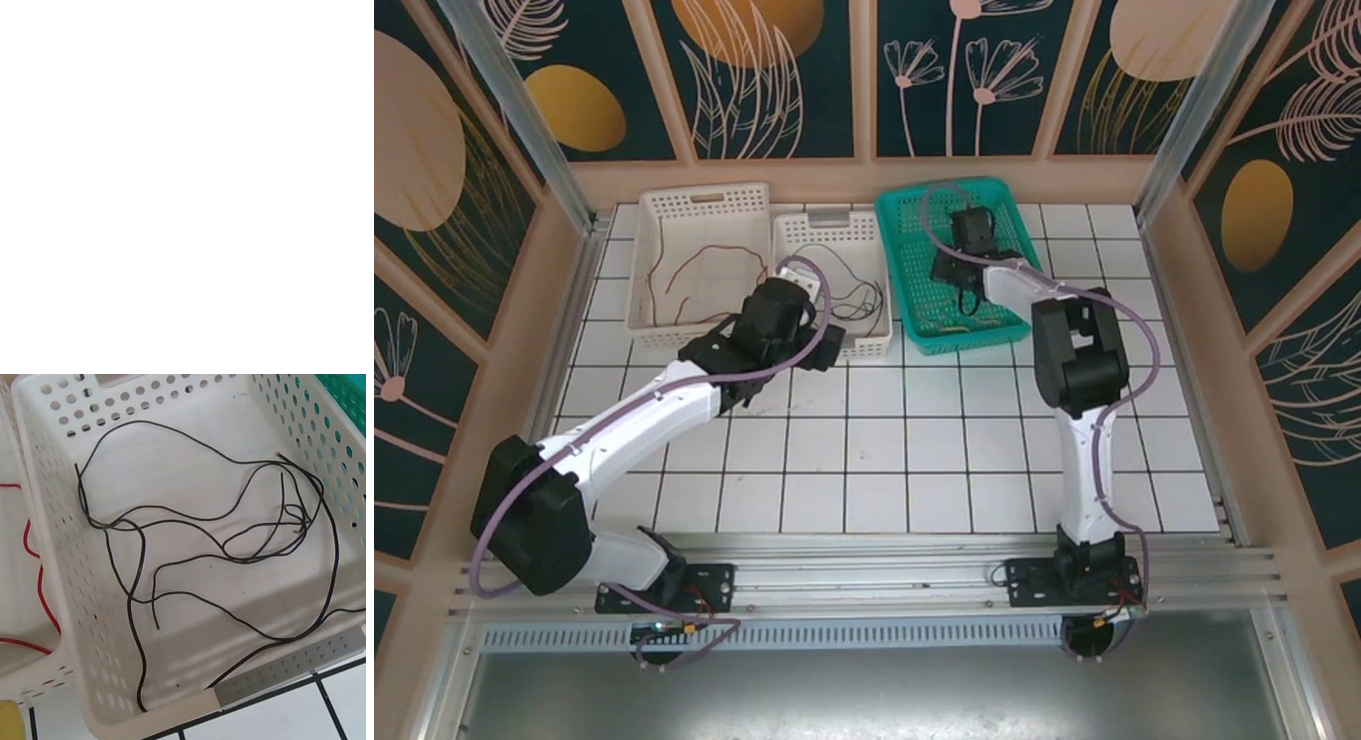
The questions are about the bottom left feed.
Input: Distance of pixel (210, 439) from the lens?
Output: 14.5 inches
Input: Which of these two is further from the camera: pixel (131, 437), pixel (302, 668)?
Output: pixel (131, 437)
Input: 5.5 inches: is pixel (229, 483) farther than that from the camera?
Output: yes
Input: 9 inches — is pixel (254, 489) closer than that to the camera?
Output: no
Input: Depth estimate for pixel (235, 383), please.
Output: 15.1 inches
